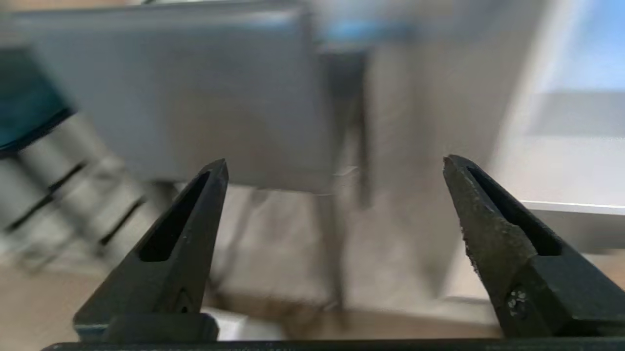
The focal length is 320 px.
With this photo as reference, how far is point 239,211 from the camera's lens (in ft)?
3.805

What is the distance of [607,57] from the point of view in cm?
61.9

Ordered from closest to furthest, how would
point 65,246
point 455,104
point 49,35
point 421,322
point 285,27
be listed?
point 285,27, point 49,35, point 455,104, point 421,322, point 65,246

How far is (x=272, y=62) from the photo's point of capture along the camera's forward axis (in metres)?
0.327

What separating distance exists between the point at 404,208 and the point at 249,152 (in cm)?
77.7

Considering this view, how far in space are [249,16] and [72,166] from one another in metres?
1.446

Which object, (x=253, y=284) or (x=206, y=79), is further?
(x=253, y=284)

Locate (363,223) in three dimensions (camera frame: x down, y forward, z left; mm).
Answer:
(154, 1057, -166)

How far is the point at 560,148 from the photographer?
56.3cm

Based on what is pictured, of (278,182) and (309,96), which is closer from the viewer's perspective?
(309,96)

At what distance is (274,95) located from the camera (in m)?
0.354

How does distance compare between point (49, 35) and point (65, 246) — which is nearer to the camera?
point (49, 35)

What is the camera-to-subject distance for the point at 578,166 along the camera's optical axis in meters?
0.529

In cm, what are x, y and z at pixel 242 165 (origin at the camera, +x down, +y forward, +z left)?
(-1.6, 44.8, 10.0)

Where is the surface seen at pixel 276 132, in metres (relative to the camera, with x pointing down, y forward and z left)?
(-0.055, 0.392, 0.047)

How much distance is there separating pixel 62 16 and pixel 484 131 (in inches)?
22.11

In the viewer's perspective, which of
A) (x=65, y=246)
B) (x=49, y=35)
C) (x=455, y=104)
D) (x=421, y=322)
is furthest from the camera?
(x=65, y=246)

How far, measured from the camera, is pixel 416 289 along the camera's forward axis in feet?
2.864

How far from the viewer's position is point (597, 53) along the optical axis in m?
0.618

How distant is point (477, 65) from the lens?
510 mm

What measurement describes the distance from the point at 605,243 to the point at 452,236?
468 mm

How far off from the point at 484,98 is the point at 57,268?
1343 mm

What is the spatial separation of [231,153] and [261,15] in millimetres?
192
